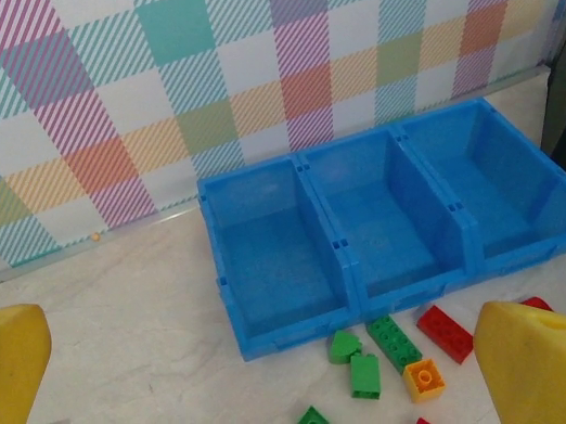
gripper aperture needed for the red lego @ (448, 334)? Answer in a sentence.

That'd be about 3.3 cm.

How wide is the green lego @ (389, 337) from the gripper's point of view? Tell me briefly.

3.4 cm, roughly.

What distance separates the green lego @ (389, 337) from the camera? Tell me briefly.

Looks like 52.2 cm.

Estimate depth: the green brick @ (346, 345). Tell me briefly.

Depth: 51.3 cm.

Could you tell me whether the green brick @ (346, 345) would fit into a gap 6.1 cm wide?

Yes.

